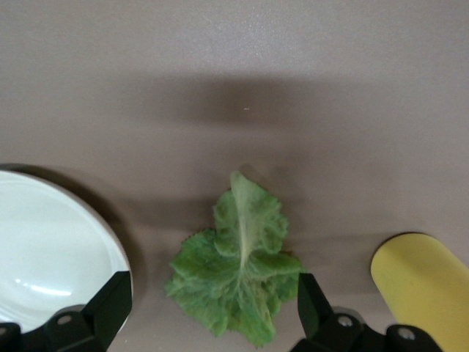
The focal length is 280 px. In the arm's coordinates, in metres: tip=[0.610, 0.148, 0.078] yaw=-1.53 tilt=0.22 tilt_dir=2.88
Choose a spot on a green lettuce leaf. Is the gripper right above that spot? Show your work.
Green lettuce leaf: at (233, 278)
Where the gripper would land: (227, 223)
Error right in the picture ≈ 0.004 m
Error up in the picture ≈ -0.050 m
Picture right, in the arm's axes = (cos(yaw), sin(yaw)) = (cos(-1.53), sin(-1.53)) = (0.041, -0.999)
Picture up, in the arm's axes = (-sin(yaw), cos(yaw)) = (0.999, 0.041)
Move = error right · picture right + error up · picture up = 0.004 · (0.041, -0.999) + (-0.050) · (0.999, 0.041) = (-0.050, -0.006) m
New position = tip + move = (0.610, 0.148) + (-0.050, -0.006) = (0.560, 0.142) m
Length of the move = √((-0.050)² + (-0.006)²) = 0.050 m
Lined up (within 0.02 m)? 0.050 ≥ 0.02, so no
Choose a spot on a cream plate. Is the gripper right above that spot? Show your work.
Cream plate: at (61, 252)
Where the gripper would land: (227, 223)
Error right in the picture ≈ -0.156 m
Error up in the picture ≈ -0.038 m
Picture right, in the arm's axes = (cos(yaw), sin(yaw)) = (cos(-1.53), sin(-1.53)) = (0.041, -0.999)
Picture up, in the arm's axes = (-sin(yaw), cos(yaw)) = (0.999, 0.041)
Move = error right · picture right + error up · picture up = -0.156 · (0.041, -0.999) + (-0.038) · (0.999, 0.041) = (-0.044, 0.154) m
New position = tip + move = (0.610, 0.148) + (-0.044, 0.154) = (0.566, 0.302) m
Length of the move = √((-0.044)² + 0.154²) = 0.160 m
Lined up (within 0.02 m)? 0.160 ≥ 0.02, so no
